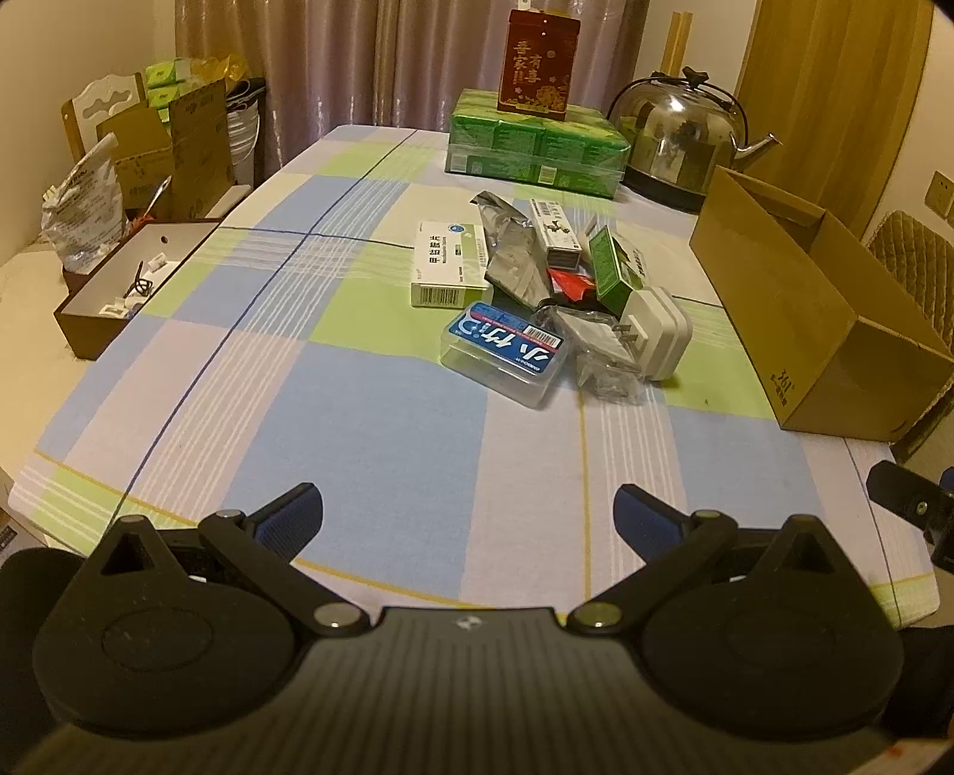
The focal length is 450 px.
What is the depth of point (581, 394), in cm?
33.4
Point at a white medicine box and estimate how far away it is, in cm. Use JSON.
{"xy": [449, 264], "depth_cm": 39.7}
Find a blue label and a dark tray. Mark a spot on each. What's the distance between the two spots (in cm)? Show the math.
Blue label: at (504, 353), depth ≈ 30.9 cm
Dark tray: at (129, 284), depth ≈ 74.0 cm
Difference across the image ≈ 78.3 cm
Depth difference = 74.0 - 30.9 = 43.1 cm
Distance = √(difference across the image² + depth difference²) = √(78.3² + 43.1²) = 89.4 cm
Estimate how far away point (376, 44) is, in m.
1.213
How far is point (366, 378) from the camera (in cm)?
32.0
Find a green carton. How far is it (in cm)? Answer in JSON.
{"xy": [612, 266], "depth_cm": 39.3}
